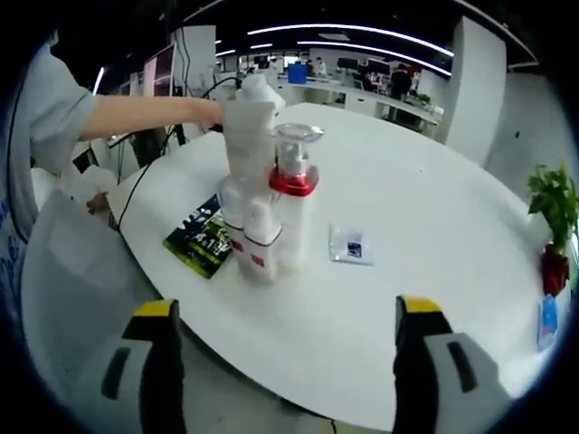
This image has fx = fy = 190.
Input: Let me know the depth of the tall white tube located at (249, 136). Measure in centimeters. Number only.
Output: 14.5
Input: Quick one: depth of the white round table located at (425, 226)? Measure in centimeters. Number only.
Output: 28.6
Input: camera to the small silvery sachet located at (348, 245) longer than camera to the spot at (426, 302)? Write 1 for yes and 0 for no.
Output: 1
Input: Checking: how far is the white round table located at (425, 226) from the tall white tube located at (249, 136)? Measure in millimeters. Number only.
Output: 331
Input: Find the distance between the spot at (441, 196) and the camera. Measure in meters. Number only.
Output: 0.361
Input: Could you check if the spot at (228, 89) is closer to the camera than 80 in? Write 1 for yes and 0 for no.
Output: 0
